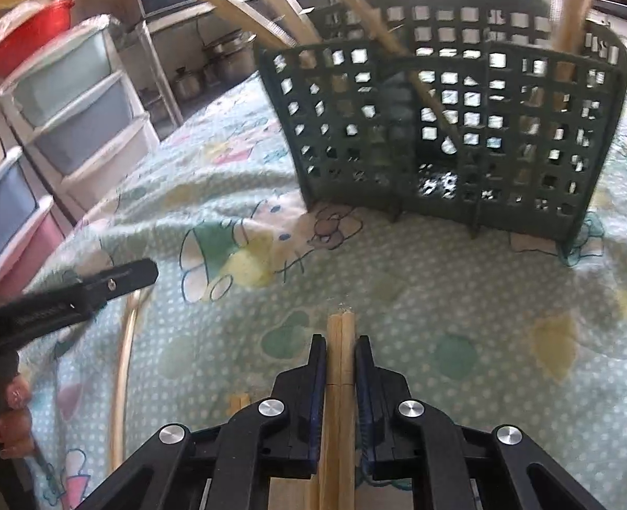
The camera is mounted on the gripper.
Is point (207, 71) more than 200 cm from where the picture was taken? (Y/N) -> N
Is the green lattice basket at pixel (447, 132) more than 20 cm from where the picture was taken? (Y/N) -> N
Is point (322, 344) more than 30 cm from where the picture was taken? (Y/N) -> N
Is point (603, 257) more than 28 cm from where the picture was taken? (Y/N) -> N
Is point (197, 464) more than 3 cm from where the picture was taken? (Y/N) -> Y
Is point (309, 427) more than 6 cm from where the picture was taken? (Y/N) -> Y
